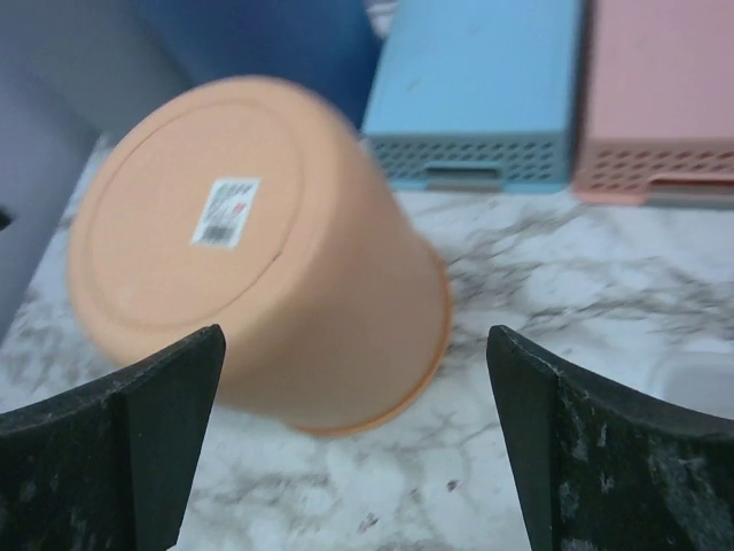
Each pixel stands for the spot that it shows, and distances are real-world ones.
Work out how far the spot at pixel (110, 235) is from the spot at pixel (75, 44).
37.0cm
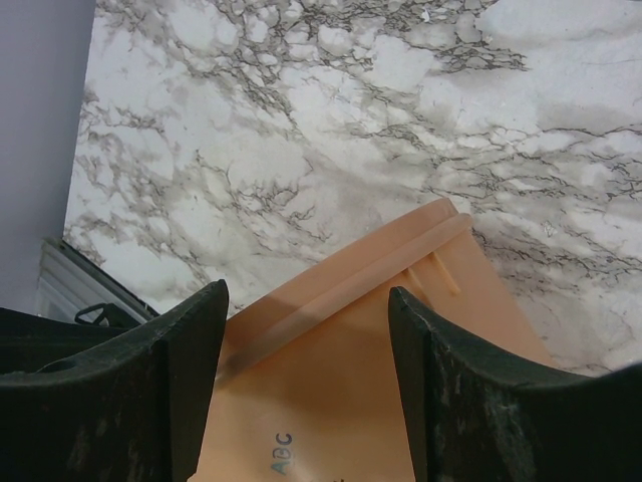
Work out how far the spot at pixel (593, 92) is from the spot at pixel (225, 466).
31.2cm
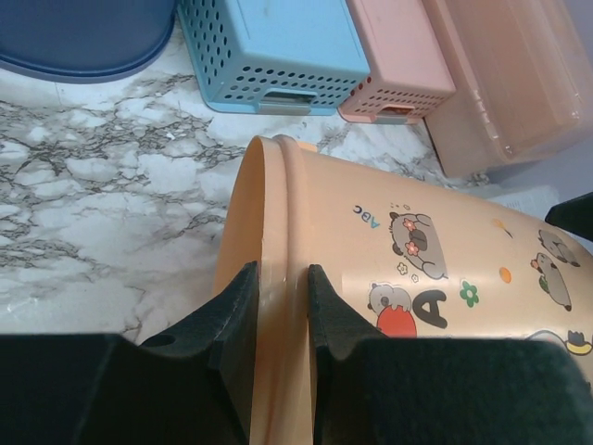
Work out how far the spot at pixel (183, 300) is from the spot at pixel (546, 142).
54.3cm
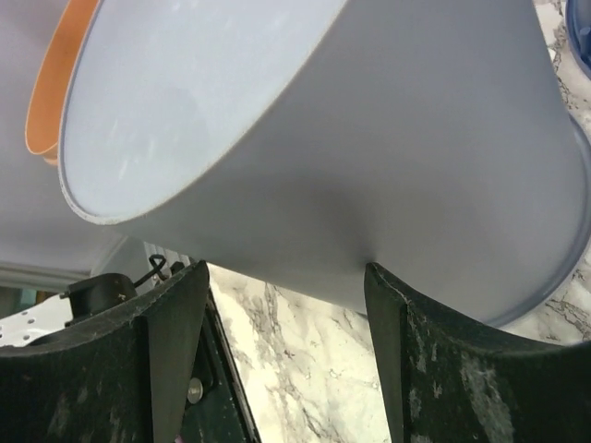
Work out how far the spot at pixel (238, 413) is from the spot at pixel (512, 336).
40.3cm
